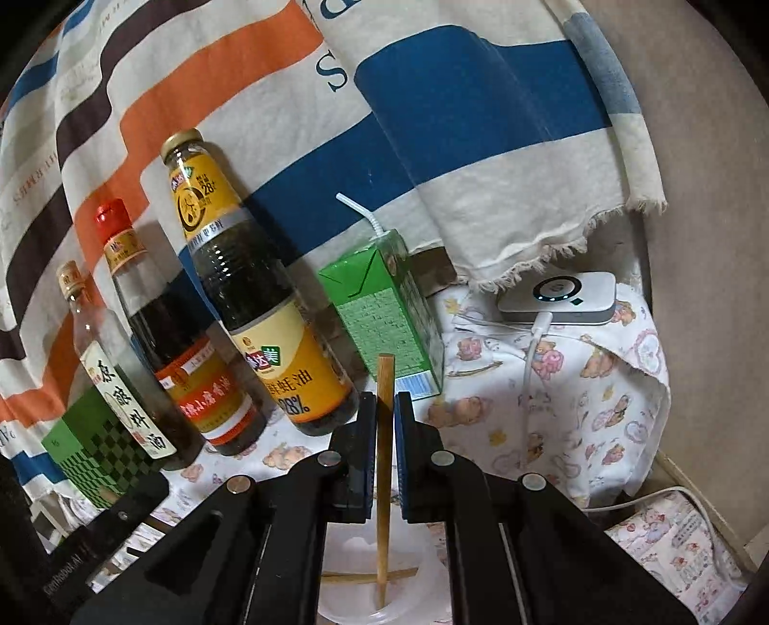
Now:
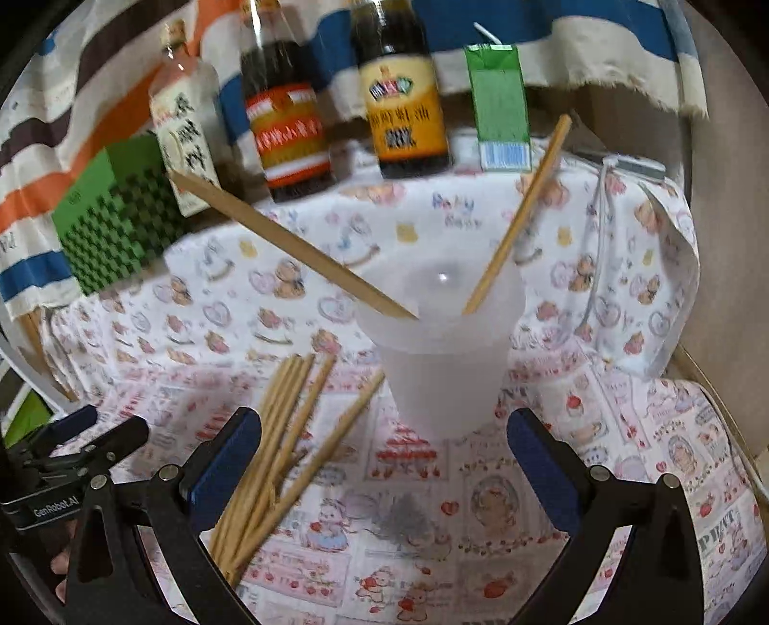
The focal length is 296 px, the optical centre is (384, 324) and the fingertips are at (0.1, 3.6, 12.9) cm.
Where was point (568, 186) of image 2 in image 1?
[487, 395]
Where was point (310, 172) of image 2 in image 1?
[236, 431]
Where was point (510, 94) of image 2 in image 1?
[389, 322]
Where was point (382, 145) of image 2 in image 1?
[282, 409]
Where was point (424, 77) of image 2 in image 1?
[290, 331]
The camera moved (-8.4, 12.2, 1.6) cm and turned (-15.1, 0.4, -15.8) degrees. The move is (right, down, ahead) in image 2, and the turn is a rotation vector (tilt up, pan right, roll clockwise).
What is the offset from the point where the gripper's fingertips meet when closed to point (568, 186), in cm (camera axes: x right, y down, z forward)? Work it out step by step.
Match in image 1: (487, 395)
Lens distortion: too large to triangulate
Estimated depth ≈ 17.9 cm
Right of the camera ≈ 14.3 cm
Down from the camera ≈ -10.7 cm
From the fingertips = (right, down, depth) − fingertips = (14.3, -10.7, 17.9) − (0.1, 3.6, 12.9) = (14.2, -14.3, 5.0) cm
Is that point where the fingertips would close? no
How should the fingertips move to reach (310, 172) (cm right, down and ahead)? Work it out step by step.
Match in image 1: (236, 431)
Lens distortion: too large to triangulate
Estimated depth ≈ 21.9 cm
Right of the camera ≈ -6.2 cm
Down from the camera ≈ -12.7 cm
From the fingertips = (right, down, depth) − fingertips = (-6.2, -12.7, 21.9) − (0.1, 3.6, 12.9) = (-6.3, -16.3, 9.0) cm
Is that point where the fingertips would close? no
